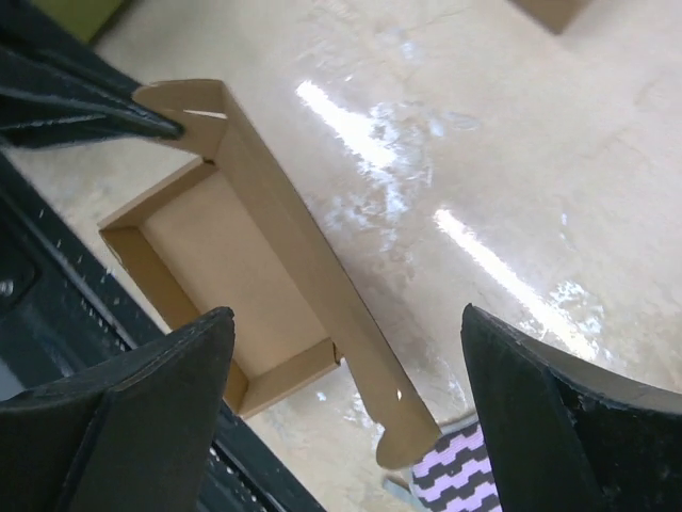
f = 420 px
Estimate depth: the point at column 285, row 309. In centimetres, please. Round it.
36 centimetres
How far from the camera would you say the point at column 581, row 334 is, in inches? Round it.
13 inches
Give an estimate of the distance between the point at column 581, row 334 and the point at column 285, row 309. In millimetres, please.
244 millimetres
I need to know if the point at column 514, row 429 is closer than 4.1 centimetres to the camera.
no
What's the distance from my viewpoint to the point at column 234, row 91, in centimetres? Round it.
39 centimetres
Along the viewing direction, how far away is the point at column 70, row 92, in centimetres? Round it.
18 centimetres
